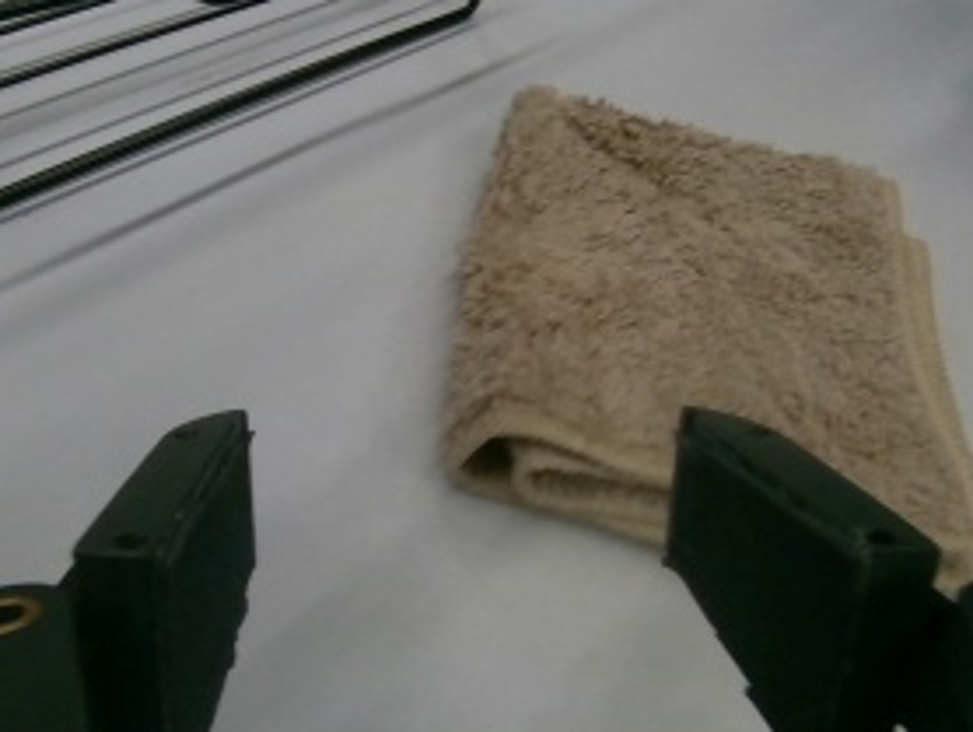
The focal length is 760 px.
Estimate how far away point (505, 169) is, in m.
0.21
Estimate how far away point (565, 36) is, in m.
0.28
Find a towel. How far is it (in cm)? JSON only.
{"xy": [694, 271], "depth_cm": 20.3}
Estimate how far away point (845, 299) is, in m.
0.20
